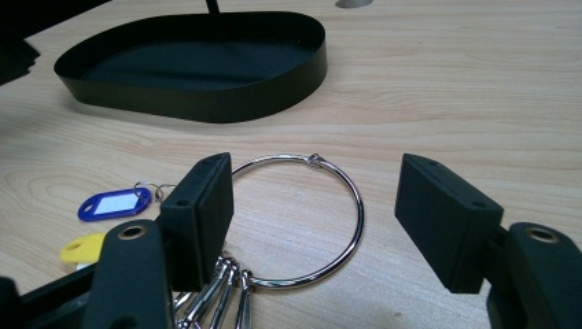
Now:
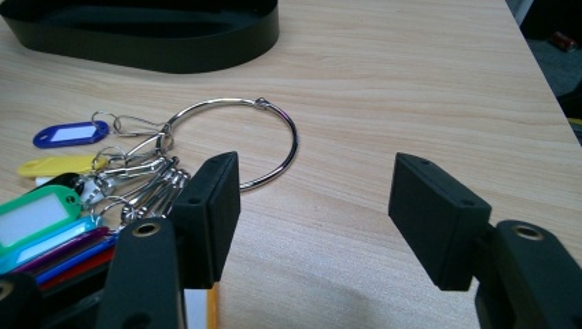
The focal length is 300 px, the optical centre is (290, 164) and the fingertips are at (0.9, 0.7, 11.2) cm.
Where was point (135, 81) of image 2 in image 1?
[178, 135]
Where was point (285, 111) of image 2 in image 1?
[344, 171]
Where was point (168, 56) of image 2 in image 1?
[211, 107]
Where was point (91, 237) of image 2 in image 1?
out of view
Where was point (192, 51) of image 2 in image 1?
[236, 100]
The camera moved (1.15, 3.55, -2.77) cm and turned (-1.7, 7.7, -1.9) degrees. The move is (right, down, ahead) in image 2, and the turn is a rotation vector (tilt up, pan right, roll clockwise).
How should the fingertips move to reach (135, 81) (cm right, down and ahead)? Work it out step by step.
Match in image 1: (178, 135)
Lens distortion: small
With the camera's turn undone = (178, 135) rotated by (1.7, -7.7, 1.9) degrees = (130, 119)
Shift in y = 119 - 81 = 38 px
Pixels from centre = 119 - 164 = -45 px
Depth = (focal length * move down - pixels from centre * move ahead) / shift = (300 * 3.55 - (-45) * (-2.77)) / 38 = (1065 - 124.65) / 38 = 940.35 / 38 = 24.7 cm
Right of the camera: about -13.0 cm
Down from the camera: about -6.9 cm
From the fingertips = (right, down, depth) - fingertips = (-13.0, -6.9, 24.7) - (0.9, 0.7, 11.2) = (-13.9, -7.6, 13.5) cm
Between the fingers? no
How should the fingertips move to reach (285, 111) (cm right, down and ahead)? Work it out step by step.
Match in image 1: (344, 171)
Lens distortion: small
With the camera's turn undone = (344, 171) rotated by (1.7, -7.7, 1.9) degrees = (303, 163)
Shift in y = 163 - 111 = 52 px
Pixels from centre = 163 - 164 = -1 px
Depth = (focal length * move down - pixels from centre * move ahead) / shift = (300 * 3.55 - (-1) * (-2.77)) / 52 = (1065 - 2.77) / 52 = 1062.23 / 52 = 20.4 cm
Right of the camera = (x - centre x) * depth / focal length = (285 - 290) * 20.4 / 300 = -0.3 cm
Down from the camera = (y - centre y) * depth / focal length = (111 - 164) * 20.4 / 300 = -3.6 cm
From the fingertips = (right, down, depth) - fingertips = (-0.3, -3.6, 20.4) - (0.9, 0.7, 11.2) = (-1.2, -4.3, 9.2) cm
Between the fingers? no
